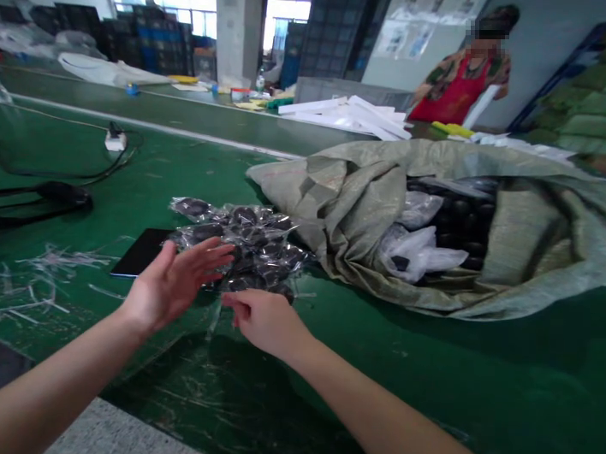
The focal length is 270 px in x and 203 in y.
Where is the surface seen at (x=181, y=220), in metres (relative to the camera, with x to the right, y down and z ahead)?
(-0.289, -0.021, 0.608)

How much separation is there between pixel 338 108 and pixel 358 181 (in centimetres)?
116.3

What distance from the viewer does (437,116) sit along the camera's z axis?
219.9 cm

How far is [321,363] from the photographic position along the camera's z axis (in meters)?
0.245

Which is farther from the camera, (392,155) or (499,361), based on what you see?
(392,155)

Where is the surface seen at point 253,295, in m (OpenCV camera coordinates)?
(-0.060, 0.107, 0.298)

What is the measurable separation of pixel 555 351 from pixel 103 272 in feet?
2.510

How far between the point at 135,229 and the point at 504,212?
74.3 centimetres

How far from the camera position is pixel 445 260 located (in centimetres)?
49.0

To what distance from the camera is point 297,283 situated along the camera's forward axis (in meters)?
0.468

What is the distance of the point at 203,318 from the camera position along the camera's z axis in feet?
1.173

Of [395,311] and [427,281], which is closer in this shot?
[395,311]

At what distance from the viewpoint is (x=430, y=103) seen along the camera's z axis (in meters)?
2.237

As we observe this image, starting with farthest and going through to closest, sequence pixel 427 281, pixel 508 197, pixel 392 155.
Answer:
pixel 392 155, pixel 508 197, pixel 427 281

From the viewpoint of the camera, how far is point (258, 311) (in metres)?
0.281

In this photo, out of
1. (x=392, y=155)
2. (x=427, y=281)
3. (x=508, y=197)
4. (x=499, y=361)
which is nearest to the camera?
(x=499, y=361)

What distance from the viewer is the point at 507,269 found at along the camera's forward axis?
47.8 centimetres

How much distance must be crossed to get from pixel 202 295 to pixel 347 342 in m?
0.238

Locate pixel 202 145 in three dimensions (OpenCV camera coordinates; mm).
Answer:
(-401, -417, 1068)

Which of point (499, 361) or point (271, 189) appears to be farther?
point (271, 189)

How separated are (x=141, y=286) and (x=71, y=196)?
1.491 ft

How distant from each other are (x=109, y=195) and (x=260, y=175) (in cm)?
39.1

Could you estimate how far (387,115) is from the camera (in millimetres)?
1449
